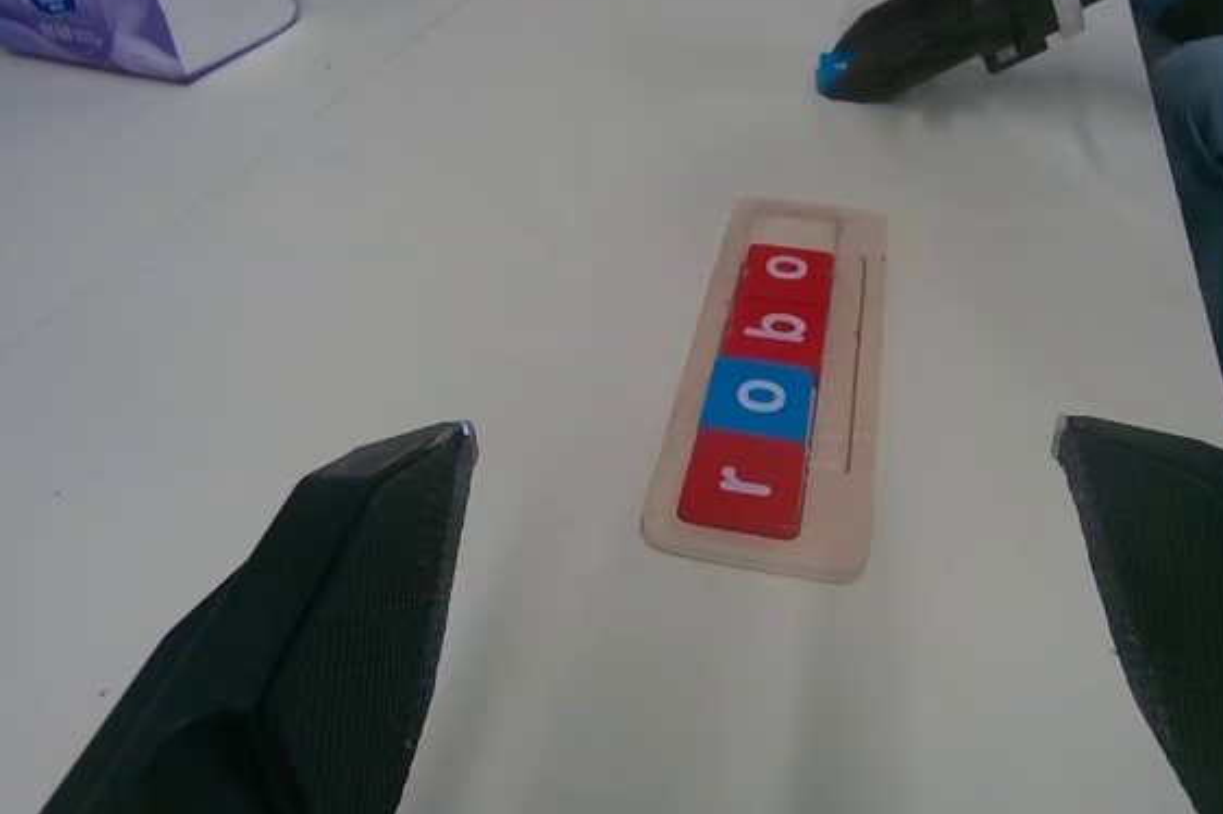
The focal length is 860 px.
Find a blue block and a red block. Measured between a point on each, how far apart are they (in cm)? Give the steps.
Blue block: pixel (762, 399), depth ≈ 22.4 cm
Red block: pixel (743, 486), depth ≈ 20.5 cm
Offset in the image plane ≈ 2.1 cm
Depth offset = 22.4 - 20.5 = 1.9 cm
Distance = sqrt(offset in the image plane^2 + depth offset^2) = sqrt(2.1^2 + 1.9^2) = 2.8 cm
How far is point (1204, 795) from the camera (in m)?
0.075
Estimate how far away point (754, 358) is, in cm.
23.6
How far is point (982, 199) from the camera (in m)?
0.318
